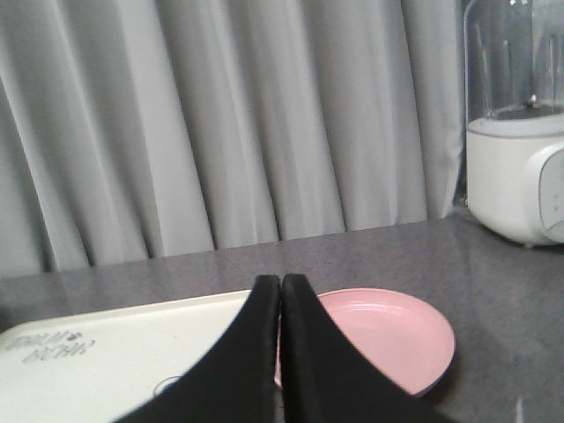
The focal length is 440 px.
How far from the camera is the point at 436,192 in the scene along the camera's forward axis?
32.32 inches

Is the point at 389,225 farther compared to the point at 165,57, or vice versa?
the point at 389,225

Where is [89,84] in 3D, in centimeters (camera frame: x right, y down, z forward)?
(-33.5, -19.8, 76.6)

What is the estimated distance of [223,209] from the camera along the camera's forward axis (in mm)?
847

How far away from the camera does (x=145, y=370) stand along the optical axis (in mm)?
503

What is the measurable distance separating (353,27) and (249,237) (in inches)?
16.74

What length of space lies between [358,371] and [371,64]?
75.2 cm

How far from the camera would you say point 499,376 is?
1.374ft

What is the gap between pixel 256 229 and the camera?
844 mm

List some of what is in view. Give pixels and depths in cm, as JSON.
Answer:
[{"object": "white blender", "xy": [520, 167], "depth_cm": 60.6}, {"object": "pink plate", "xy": [388, 339], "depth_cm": 48.5}, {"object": "tray", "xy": [115, 352], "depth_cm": 54.7}]

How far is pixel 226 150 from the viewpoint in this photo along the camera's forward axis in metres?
0.814

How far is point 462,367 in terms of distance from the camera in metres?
0.438

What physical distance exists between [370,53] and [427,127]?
168 millimetres

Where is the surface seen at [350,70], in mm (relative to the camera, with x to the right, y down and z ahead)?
(121, -225, 777)

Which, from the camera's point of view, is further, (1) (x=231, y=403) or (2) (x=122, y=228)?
(2) (x=122, y=228)

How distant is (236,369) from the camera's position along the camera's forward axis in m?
0.072

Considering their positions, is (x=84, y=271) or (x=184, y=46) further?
(x=84, y=271)

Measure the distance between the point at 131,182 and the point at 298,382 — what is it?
2.676ft
